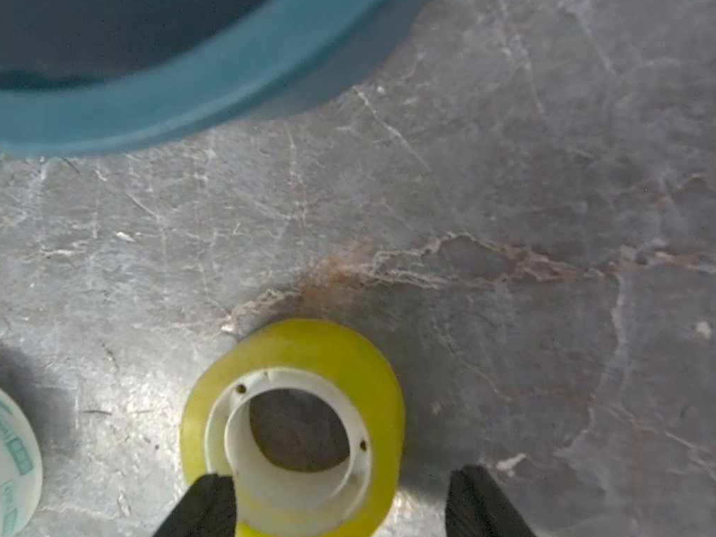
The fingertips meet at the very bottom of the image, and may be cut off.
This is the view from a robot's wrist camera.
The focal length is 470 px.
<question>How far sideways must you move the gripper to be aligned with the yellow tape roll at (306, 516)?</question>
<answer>Left by 0.8 centimetres.</answer>
